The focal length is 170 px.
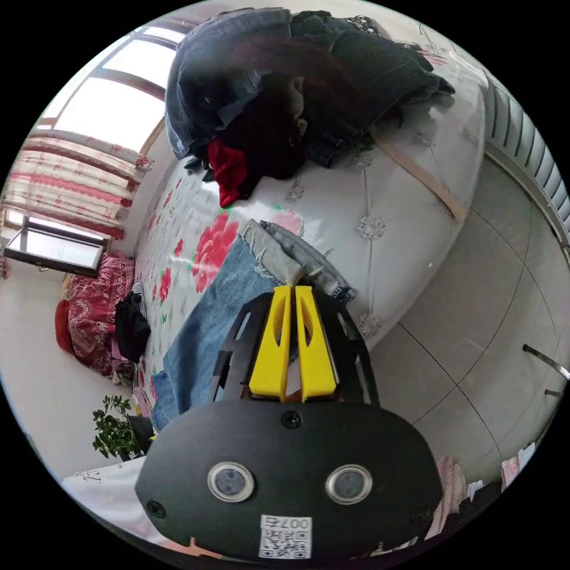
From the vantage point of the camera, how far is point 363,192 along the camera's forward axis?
179 mm

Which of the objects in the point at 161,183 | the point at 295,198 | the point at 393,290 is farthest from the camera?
the point at 161,183

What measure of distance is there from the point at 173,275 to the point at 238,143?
44.8 cm

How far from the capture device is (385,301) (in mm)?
161

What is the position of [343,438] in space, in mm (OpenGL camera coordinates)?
(18, -45, -38)

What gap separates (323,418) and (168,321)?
0.597 metres

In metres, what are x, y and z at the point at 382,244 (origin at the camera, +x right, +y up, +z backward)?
(0.107, 0.052, -0.163)

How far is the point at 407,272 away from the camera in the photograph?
0.149 metres

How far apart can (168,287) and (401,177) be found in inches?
26.48

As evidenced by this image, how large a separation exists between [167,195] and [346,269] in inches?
52.84

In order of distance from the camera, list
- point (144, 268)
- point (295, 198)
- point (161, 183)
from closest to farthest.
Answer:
point (295, 198) → point (144, 268) → point (161, 183)

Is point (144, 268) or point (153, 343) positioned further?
point (144, 268)

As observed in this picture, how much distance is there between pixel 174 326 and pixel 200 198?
42.9 centimetres

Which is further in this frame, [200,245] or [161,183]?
[161,183]

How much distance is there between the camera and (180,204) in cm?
62.0

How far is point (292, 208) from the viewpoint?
240 mm

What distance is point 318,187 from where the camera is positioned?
21.8 centimetres

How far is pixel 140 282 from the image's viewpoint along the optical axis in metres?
0.833

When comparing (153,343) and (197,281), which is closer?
(197,281)

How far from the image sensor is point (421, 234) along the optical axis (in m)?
0.140

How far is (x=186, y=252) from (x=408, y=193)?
54.0 cm

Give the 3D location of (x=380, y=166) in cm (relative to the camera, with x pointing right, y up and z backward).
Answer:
(12.8, 16.9, -16.7)

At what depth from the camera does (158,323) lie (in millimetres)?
545
